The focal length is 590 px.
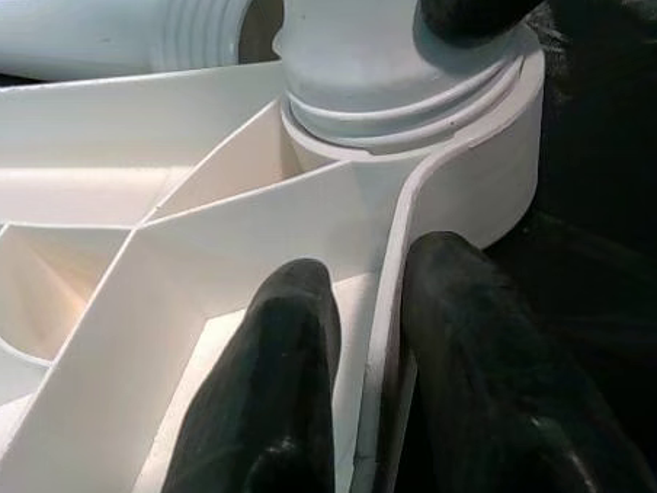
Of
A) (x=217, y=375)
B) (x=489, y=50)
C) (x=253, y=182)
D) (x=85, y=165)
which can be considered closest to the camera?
(x=217, y=375)

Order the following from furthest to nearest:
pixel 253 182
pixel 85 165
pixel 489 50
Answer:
pixel 85 165
pixel 253 182
pixel 489 50

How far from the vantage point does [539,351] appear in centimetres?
6.5

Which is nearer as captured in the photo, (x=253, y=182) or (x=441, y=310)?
(x=441, y=310)

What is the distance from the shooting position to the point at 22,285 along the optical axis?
14.5 cm

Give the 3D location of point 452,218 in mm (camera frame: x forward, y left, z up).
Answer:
(115, -24, 5)

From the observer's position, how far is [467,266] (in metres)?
0.08

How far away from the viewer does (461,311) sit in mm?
72

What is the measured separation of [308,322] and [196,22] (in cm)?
12.6

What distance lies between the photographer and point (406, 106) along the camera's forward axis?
0.11m

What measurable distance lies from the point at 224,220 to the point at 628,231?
0.09m

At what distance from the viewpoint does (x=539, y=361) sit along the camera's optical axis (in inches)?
2.49

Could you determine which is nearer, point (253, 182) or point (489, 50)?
point (489, 50)

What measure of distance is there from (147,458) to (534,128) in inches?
4.09

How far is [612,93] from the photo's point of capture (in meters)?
0.14

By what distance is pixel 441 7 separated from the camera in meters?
0.09

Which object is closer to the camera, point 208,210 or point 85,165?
point 208,210

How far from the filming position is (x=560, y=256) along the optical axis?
12.6 cm

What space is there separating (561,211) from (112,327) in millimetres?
101

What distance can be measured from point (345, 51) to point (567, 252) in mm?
63

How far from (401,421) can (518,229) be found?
0.06 meters

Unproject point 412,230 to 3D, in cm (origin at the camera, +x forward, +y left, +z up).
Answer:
(10.7, -1.5, 0.3)

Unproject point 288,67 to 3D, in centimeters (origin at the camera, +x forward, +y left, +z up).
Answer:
(12.3, 0.8, 3.8)
